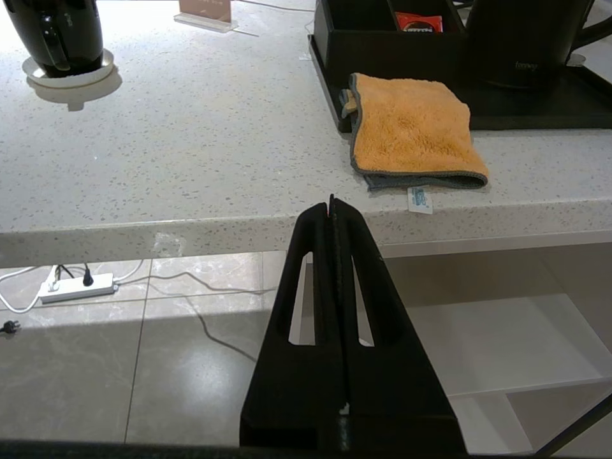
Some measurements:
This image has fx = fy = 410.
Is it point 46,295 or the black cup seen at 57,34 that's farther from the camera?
The farther one is point 46,295.

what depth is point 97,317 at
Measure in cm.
Somewhere near 118.0 cm.

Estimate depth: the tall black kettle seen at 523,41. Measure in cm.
About 47.4 cm.

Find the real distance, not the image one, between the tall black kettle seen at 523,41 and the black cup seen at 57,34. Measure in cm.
roughly 50.4 cm

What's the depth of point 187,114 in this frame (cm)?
37.2 cm, roughly.

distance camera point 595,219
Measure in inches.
Estimated at 14.8 in.

